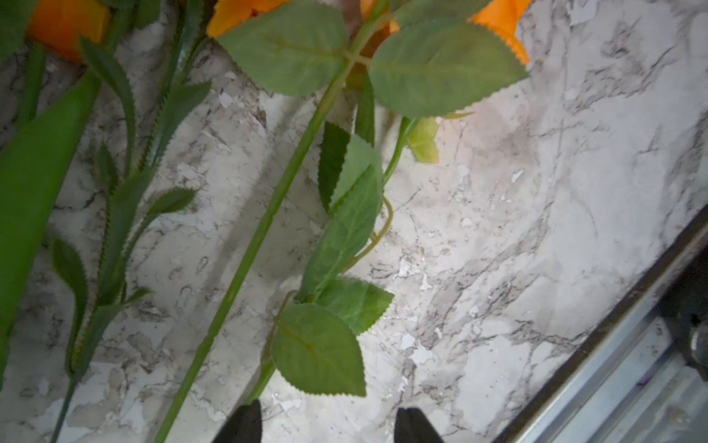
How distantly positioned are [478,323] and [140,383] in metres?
0.185

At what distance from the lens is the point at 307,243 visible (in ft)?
0.519

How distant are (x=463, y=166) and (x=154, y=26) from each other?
16.8 cm

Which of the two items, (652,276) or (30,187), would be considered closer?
(30,187)

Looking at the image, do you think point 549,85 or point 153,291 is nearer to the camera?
point 153,291

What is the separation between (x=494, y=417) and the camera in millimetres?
190

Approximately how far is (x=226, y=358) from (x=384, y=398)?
90 millimetres

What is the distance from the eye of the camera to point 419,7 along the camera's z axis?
0.395ft

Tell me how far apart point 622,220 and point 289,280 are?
0.220 meters

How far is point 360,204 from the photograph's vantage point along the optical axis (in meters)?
0.110

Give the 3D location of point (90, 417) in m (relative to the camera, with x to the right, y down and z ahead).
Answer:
(-0.122, 0.084, 0.125)

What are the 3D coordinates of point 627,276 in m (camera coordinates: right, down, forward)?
(0.181, 0.036, 0.221)

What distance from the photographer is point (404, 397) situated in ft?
0.568

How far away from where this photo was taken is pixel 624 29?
0.222 m

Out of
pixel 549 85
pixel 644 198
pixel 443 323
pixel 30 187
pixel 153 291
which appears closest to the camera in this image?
pixel 30 187

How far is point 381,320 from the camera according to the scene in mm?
170

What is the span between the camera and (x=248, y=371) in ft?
0.483
